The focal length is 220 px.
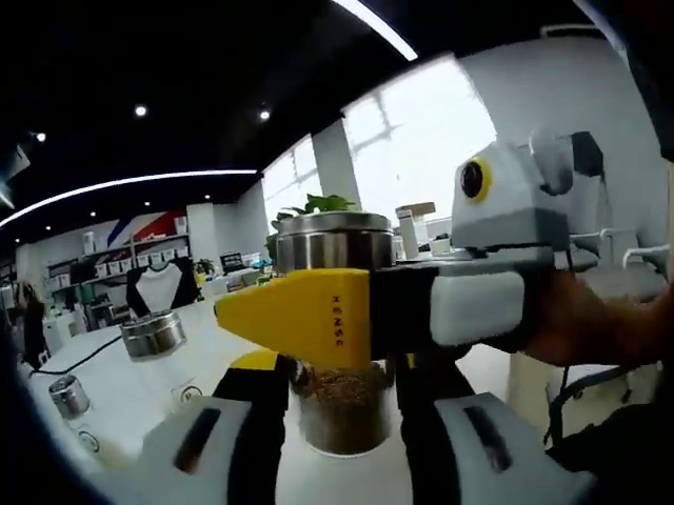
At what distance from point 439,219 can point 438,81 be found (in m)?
1.52

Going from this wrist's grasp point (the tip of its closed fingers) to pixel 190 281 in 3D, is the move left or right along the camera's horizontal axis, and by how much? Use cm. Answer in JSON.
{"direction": "left", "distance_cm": 79.4}

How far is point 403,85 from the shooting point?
1.95 meters

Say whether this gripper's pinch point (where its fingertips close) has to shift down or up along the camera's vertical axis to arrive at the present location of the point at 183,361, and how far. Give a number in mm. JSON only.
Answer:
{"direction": "down", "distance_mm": 144}

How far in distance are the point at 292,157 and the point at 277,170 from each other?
0.49 metres

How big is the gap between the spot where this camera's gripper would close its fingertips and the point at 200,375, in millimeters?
269

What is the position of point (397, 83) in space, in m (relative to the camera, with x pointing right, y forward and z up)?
(0.619, 1.986, 1.951)

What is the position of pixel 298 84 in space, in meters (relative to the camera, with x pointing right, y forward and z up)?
(-0.567, 2.138, 2.064)

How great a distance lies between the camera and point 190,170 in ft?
9.13

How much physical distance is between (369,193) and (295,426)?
260.6 centimetres

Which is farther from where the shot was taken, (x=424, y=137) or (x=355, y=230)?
(x=424, y=137)

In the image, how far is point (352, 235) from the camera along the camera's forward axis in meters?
0.08

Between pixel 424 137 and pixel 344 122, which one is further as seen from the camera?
pixel 344 122

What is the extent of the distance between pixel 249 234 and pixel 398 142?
3.87m

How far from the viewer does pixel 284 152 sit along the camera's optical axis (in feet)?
11.30

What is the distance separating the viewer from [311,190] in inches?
127.74

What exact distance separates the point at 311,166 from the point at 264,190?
1.46 metres

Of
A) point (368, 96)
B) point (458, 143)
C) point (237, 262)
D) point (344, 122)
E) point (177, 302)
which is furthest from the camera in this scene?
point (237, 262)

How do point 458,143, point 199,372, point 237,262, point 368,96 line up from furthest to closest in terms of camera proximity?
point 237,262 → point 368,96 → point 458,143 → point 199,372

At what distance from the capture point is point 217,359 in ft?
0.95

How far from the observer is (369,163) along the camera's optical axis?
250.4cm

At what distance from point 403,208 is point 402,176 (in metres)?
0.79

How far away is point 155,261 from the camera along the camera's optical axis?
3.32 metres

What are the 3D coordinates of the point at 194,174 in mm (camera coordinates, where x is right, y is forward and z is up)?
(-2448, 2855, 1257)

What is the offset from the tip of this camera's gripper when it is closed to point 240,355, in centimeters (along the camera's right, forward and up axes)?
(-16.7, 18.1, -11.9)

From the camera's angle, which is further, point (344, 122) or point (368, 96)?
point (344, 122)

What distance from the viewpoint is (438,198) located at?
2.04 meters
